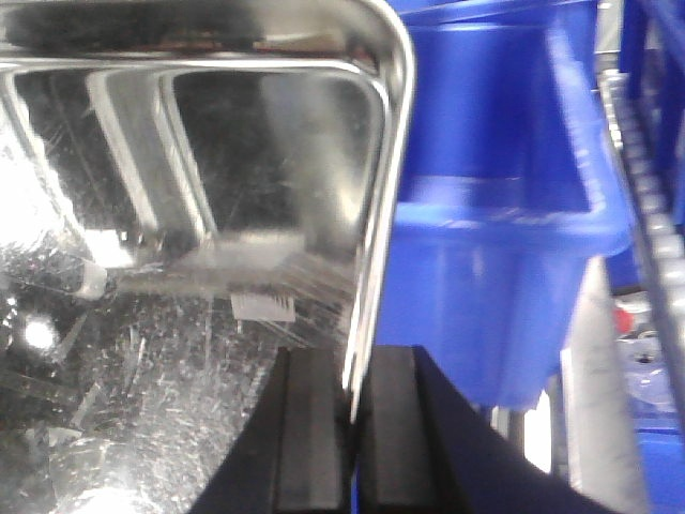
Operator: So how far away from us is the spot at 504,367 in this picture? Answer in inches. Digits only.
Robot: 12.4
Operator: Can you tell how much farther the camera is from the spot at 277,153 than from the spot at 93,408? Answer in inches. Digits only.
Robot: 1.8
Operator: Is the gap between the camera and the spot at 18,478 smaller than 10 inches? Yes or no?
Robot: Yes
Operator: I want the one farther from the camera, the spot at 262,441 or the spot at 605,175.
Robot: spot at 605,175
Operator: Does the gap between the lens and the spot at 172,464 exceed 3 inches? Yes or no?
Robot: Yes
